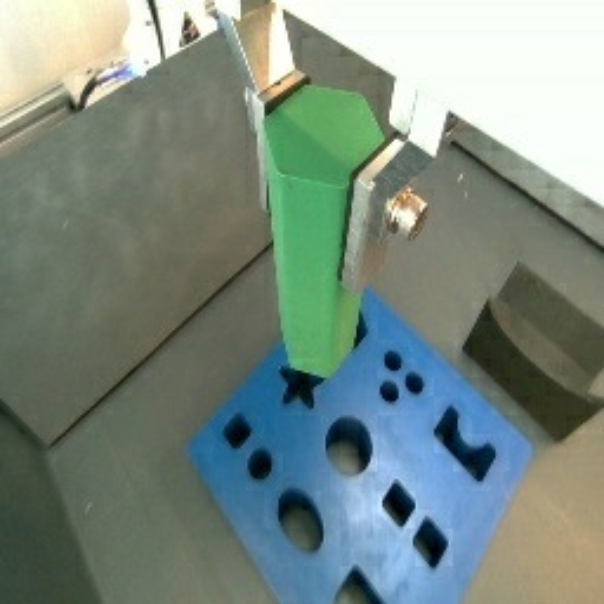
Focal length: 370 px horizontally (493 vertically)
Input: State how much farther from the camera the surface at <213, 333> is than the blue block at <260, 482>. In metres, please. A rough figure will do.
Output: 0.13 meters
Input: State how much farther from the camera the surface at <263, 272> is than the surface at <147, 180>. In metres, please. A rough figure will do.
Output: 0.11 meters
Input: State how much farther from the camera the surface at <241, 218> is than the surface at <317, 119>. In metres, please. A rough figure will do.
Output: 0.35 meters
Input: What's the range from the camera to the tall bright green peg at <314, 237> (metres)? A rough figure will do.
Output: 0.13 meters
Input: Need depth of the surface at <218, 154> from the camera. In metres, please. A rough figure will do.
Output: 0.44 meters
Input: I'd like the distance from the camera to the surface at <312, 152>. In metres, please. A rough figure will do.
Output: 0.12 meters
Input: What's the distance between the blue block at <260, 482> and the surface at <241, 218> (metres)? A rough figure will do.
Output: 0.25 meters
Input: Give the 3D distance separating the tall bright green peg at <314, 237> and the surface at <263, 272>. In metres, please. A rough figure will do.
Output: 0.38 meters
